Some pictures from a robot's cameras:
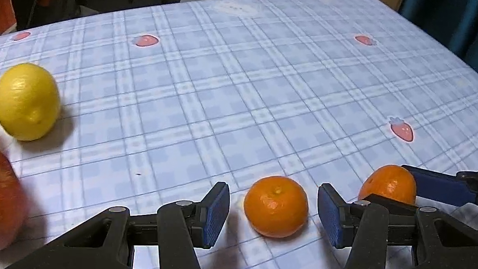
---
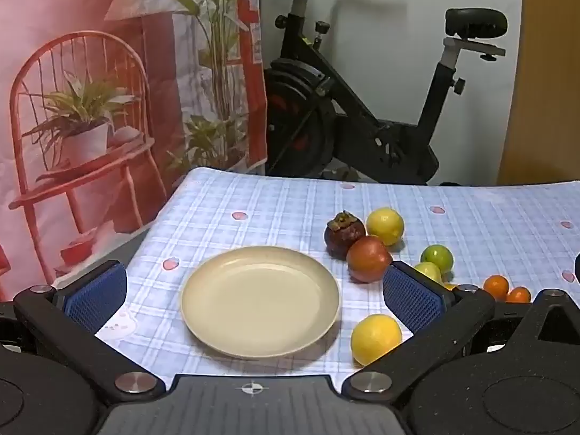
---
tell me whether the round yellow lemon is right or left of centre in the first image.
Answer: Left
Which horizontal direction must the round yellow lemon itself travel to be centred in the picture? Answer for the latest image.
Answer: Left
